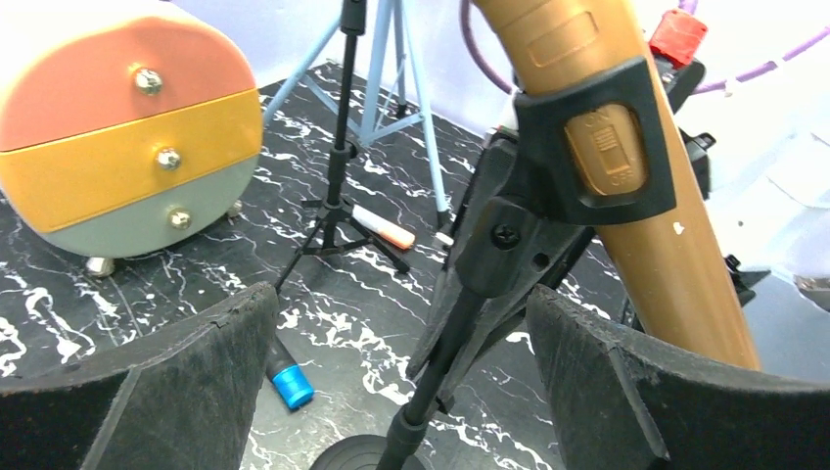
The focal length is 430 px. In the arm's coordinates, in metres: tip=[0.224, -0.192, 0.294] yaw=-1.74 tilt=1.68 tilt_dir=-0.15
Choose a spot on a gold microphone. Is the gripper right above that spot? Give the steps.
Gold microphone: pixel (569, 38)
Spot straight below the gripper: below the picture
Error right in the picture ≈ 0.025 m
Error up in the picture ≈ 0.015 m
Picture right, in the arm's axes = (cos(yaw), sin(yaw)) = (cos(-1.74), sin(-1.74)) = (-0.168, -0.986)
Picture up, in the arm's axes = (-sin(yaw), cos(yaw)) = (0.986, -0.168)
Move = error right × picture right + error up × picture up = 0.025 × (-0.168, -0.986) + 0.015 × (0.986, -0.168) = (0.011, -0.027) m
Target = tip + move = (0.224, -0.192) + (0.011, -0.027) = (0.235, -0.219) m
Distance to move = √(0.011² + (-0.027)²) = 0.029 m
Lined up (within 0.02 m)? 0.029 ≥ 0.02, so no
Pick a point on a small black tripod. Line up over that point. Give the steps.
Small black tripod: pixel (333, 208)
Spot straight below the gripper: below the picture
Error right in the picture ≈ -0.037 m
Error up in the picture ≈ 0.255 m
Picture right, in the arm's axes = (cos(yaw), sin(yaw)) = (cos(-1.74), sin(-1.74)) = (-0.168, -0.986)
Picture up, in the arm's axes = (-sin(yaw), cos(yaw)) = (0.986, -0.168)
Move = error right × picture right + error up × picture up = -0.037 × (-0.168, -0.986) + 0.255 × (0.986, -0.168) = (0.258, -0.006) m
Target = tip + move = (0.224, -0.192) + (0.258, -0.006) = (0.482, -0.198) m
Distance to move = √(0.258² + (-0.006)²) = 0.258 m
Lined up before the move (within 0.02 m)? 0.258 ≥ 0.02, so no
